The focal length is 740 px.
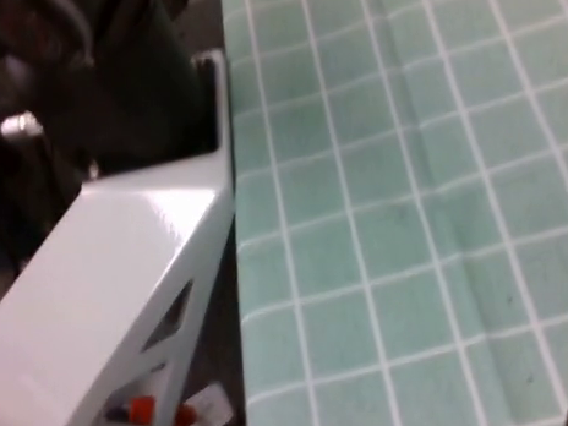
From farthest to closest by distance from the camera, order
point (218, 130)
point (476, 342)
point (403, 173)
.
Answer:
point (218, 130), point (403, 173), point (476, 342)

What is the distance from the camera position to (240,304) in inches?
16.12

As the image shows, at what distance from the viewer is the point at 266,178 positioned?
0.449 meters

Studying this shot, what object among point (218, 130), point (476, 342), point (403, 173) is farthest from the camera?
point (218, 130)

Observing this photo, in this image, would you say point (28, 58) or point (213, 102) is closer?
point (28, 58)

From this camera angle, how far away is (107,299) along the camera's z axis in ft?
1.534

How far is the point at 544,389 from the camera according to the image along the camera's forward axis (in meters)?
0.336

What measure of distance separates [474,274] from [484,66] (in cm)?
13.9

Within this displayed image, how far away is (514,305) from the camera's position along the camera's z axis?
1.185 feet

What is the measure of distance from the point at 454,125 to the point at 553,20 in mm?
92

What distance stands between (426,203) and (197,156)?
0.149 meters

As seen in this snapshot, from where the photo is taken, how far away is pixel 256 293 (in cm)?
40.7

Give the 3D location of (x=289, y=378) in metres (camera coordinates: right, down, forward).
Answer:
(0.003, 0.085, 0.375)

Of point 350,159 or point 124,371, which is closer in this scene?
point 350,159

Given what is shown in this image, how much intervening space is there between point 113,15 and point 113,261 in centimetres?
15.5

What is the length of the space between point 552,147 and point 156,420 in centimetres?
33.8

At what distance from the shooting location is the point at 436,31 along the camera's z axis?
1.540ft

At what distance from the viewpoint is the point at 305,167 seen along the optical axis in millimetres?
444

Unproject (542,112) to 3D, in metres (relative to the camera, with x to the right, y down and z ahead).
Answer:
(0.145, -0.057, 0.415)

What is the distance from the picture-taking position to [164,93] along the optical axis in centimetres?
43.9

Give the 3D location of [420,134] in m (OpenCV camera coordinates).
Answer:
(0.080, -0.046, 0.432)

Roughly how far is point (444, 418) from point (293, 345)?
3.43 inches
